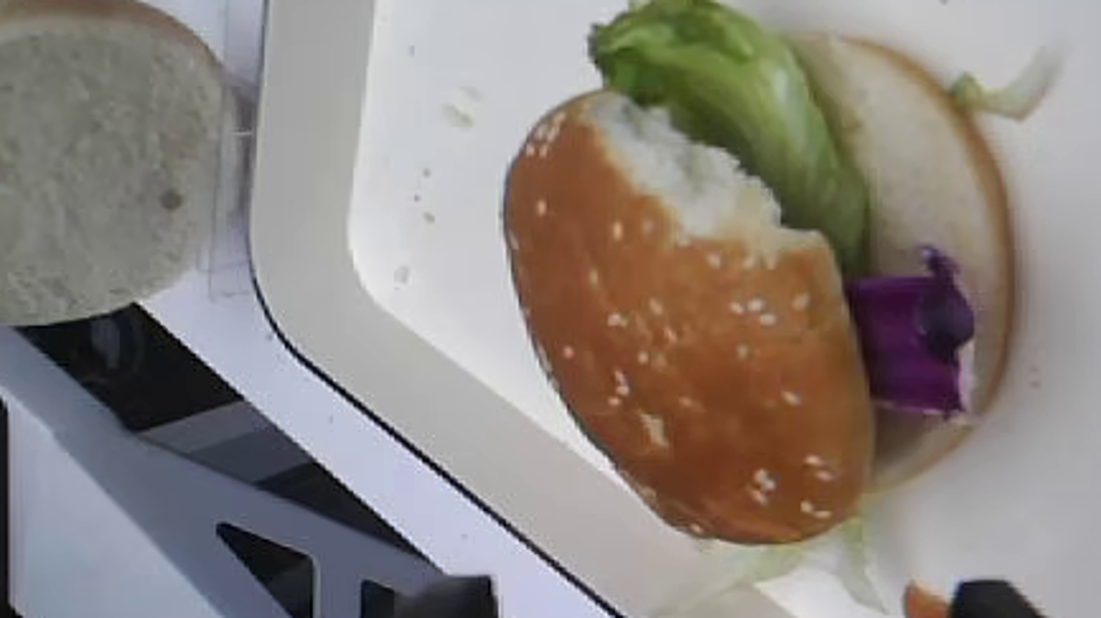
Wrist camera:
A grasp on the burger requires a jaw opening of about 0.093 m.
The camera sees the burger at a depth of 0.183 m.
